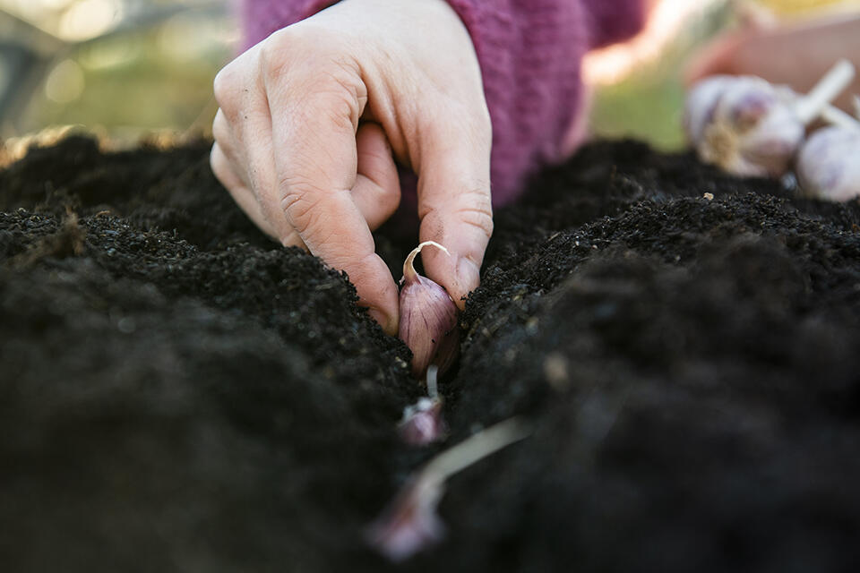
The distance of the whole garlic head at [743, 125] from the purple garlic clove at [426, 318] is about 9.1in.
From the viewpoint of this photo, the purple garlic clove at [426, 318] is 8.4in away.
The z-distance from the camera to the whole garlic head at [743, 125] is 14.9in.
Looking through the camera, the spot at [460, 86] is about 9.6in away.
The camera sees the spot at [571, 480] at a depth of 5.4in.
